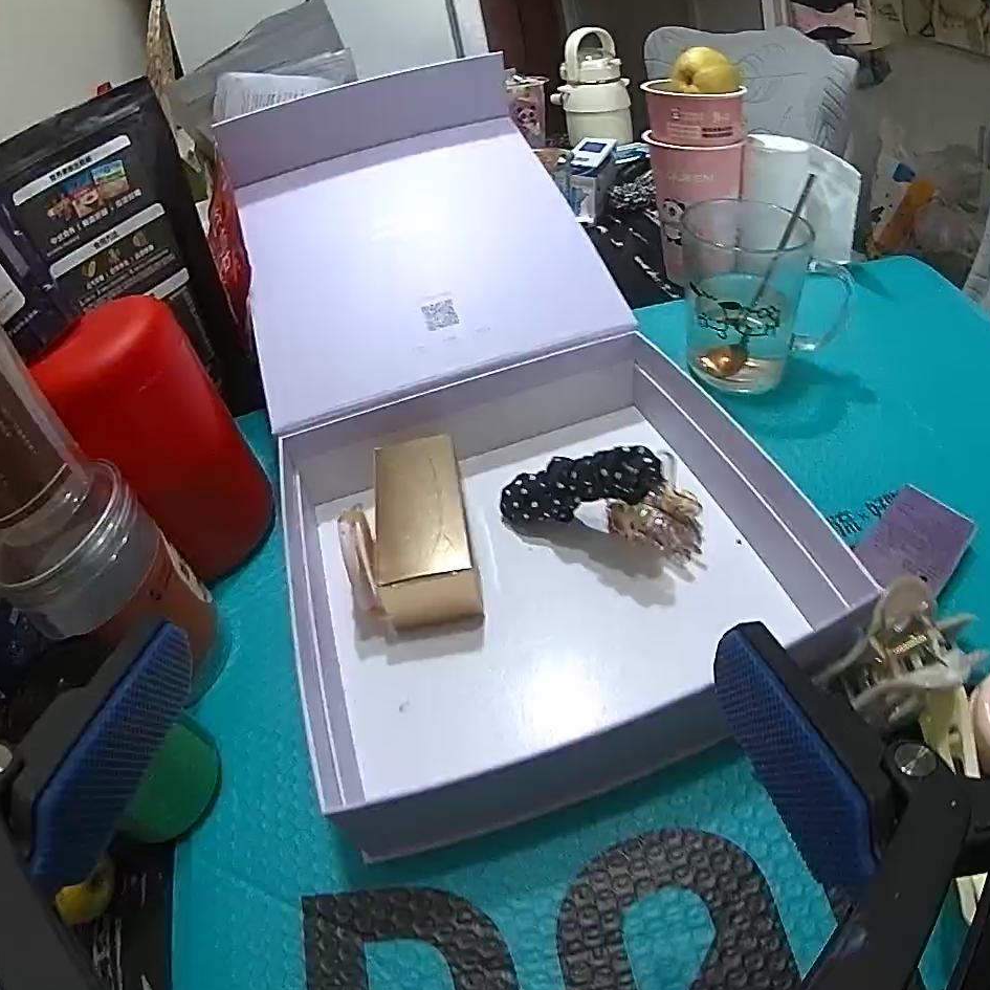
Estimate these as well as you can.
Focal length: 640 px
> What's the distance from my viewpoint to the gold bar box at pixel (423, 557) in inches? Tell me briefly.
Looks like 11.2 inches.
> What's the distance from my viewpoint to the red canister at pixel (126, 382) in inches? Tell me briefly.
Looks like 11.0 inches.
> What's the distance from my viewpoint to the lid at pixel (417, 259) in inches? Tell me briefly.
Looks like 15.7 inches.
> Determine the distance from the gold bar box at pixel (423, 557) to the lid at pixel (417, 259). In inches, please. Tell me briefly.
Approximately 8.0 inches.
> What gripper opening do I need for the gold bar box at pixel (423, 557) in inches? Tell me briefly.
I'd estimate 1.7 inches.
